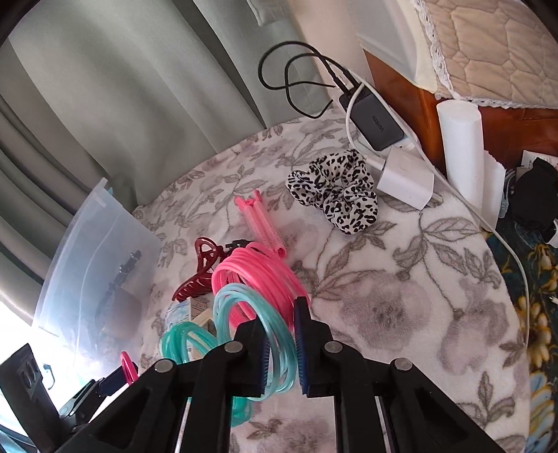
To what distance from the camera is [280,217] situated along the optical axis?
0.887ft

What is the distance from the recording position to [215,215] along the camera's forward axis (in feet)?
1.113

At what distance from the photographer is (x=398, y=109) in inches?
9.93

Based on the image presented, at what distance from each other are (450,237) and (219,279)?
0.632ft

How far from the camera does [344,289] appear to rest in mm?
182

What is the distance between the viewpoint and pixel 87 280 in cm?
21.5

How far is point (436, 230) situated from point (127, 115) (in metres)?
0.514

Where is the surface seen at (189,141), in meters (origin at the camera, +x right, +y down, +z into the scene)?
(-0.184, -0.178, 0.424)

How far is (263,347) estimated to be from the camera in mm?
82

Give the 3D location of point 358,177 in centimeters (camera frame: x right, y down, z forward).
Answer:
(7.6, -4.8, 20.6)

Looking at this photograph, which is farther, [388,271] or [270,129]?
[270,129]

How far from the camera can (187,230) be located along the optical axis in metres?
0.359

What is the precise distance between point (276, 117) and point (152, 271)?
0.354 meters

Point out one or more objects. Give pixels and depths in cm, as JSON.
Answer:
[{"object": "leopard scrunchie", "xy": [335, 191], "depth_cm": 22.0}, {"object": "pink roller", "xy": [263, 219], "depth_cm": 25.5}, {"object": "white roll", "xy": [461, 148], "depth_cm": 14.1}]

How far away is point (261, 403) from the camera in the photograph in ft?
0.492

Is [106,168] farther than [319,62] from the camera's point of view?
Yes

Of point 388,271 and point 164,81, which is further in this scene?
point 164,81

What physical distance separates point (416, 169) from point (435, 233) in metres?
0.062
